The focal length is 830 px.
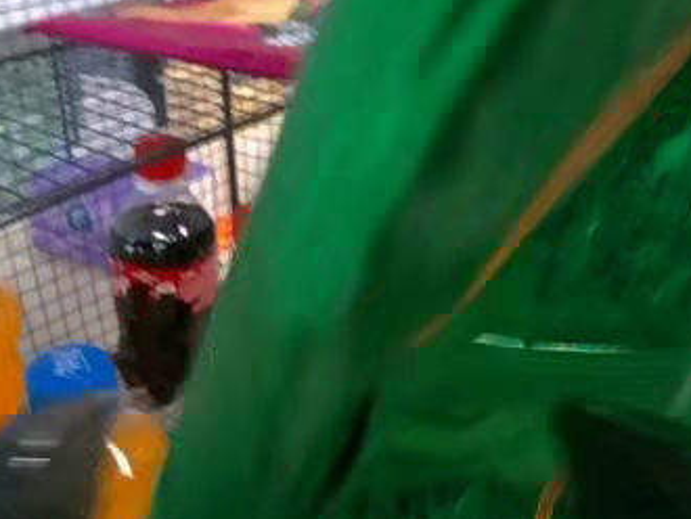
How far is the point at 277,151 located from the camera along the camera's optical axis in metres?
0.068

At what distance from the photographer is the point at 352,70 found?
63mm

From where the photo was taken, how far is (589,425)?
0.107 m

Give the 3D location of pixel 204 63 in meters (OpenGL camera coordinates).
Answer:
(-0.060, 0.082, -0.356)

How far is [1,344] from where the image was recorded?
34.6 cm

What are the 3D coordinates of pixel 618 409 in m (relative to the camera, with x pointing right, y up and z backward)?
(0.036, -0.020, -0.111)

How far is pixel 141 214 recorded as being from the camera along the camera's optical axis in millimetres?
430

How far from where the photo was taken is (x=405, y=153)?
6.5 centimetres

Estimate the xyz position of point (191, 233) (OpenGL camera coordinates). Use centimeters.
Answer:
(-8.2, 1.3, -43.7)

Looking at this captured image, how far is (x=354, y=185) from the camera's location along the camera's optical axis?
65 millimetres

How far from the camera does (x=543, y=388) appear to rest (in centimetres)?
10.7

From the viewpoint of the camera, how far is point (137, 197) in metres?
0.430
